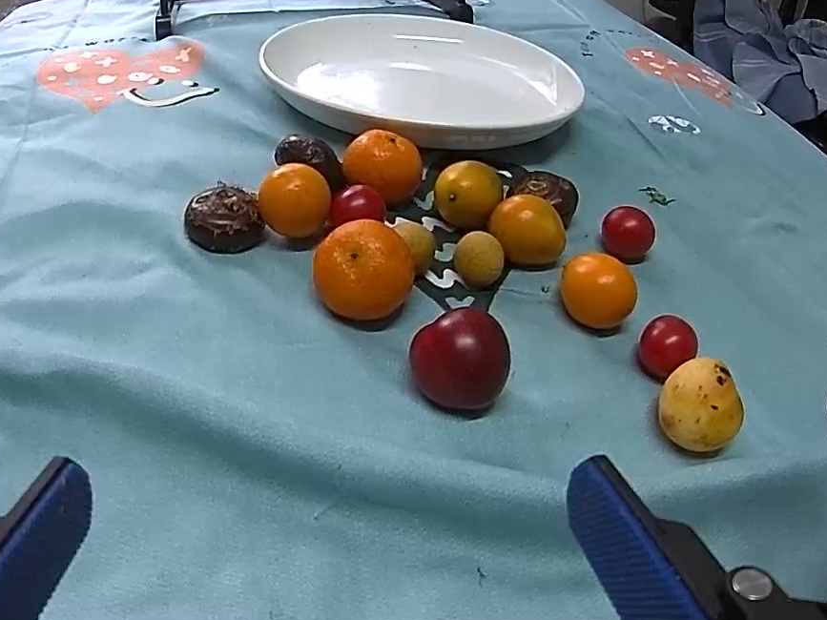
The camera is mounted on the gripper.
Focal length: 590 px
Benchmarked against the large white plate located at (x=436, y=81), is the yellow fruit located at (x=468, y=188) farther or closer from the viewer's standpoint?
A) closer
B) farther
=> A) closer
To land on the large white plate located at (x=436, y=81), should the yellow fruit located at (x=468, y=188) move up or down on screen?
A) down
B) up
=> B) up
Is the yellow fruit located at (x=468, y=188) thinner than 52 mm across?
A) No
B) Yes
=> B) Yes
